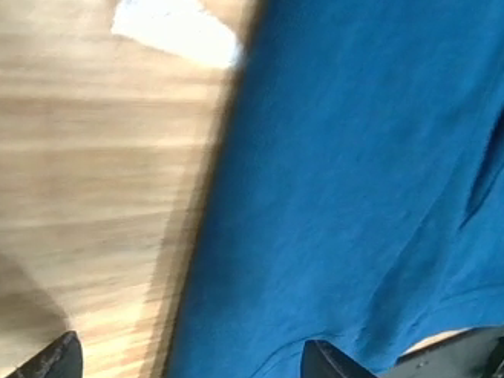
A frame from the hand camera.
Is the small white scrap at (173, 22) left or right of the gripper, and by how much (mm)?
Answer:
Left 3 millimetres.
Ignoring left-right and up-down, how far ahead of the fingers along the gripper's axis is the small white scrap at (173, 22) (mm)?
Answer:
Approximately 28 millimetres.
